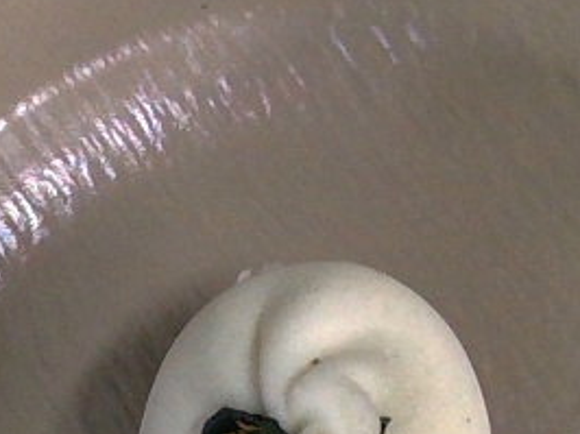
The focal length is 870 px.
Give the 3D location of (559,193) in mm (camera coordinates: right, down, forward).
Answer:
(46, -4, 155)

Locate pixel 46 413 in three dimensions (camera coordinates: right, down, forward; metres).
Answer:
(-0.043, 0.035, 0.150)

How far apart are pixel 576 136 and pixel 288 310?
3.06 inches

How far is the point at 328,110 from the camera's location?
166mm

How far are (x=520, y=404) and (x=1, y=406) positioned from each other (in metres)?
0.089

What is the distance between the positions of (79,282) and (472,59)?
0.082 metres

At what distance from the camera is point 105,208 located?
164 millimetres

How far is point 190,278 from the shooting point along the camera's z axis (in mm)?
160

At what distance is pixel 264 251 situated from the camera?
6.30 inches

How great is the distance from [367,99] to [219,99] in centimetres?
2.8

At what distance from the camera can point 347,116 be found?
0.166 m

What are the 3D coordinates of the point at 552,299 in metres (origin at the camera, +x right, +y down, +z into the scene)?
(0.044, 0.014, 0.149)

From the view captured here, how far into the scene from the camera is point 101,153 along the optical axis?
0.542ft

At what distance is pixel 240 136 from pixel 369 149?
0.024 m

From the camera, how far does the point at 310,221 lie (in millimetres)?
161

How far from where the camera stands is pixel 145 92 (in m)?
0.167

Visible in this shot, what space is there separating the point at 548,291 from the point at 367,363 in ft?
0.205

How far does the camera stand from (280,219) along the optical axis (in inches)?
6.39
